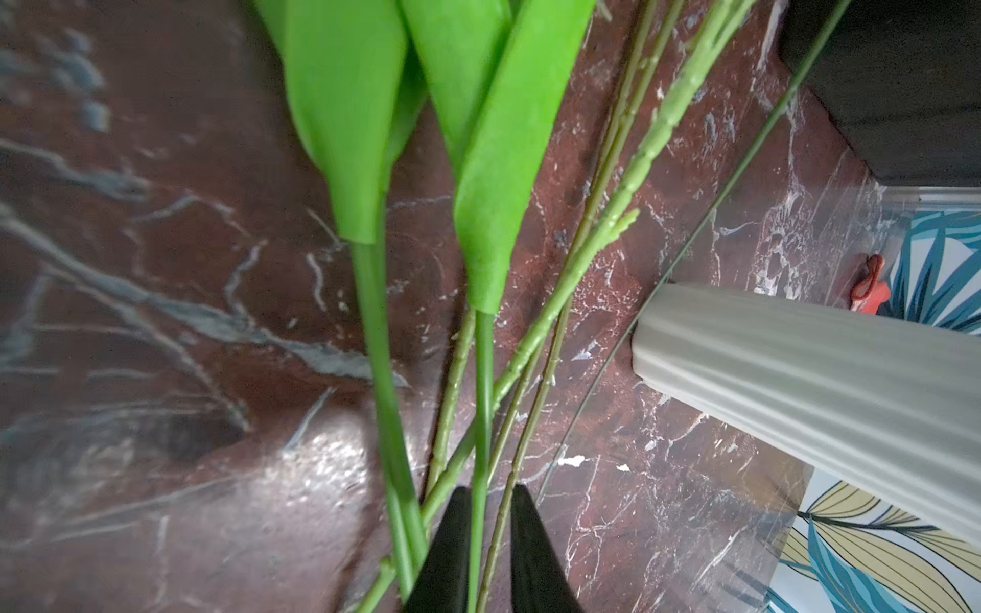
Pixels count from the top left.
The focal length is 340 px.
Left or right of the gripper: the white ribbed vase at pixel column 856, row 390? -> right
Measure how far the white ribbed vase sits above or below the gripper's centerline in the wrist view. A rough figure will do. -> up: 15 millimeters
Quick check: fingertips to the white ribbed vase, along the approach axis, how far? A rough figure will do. -> approximately 24 millimeters
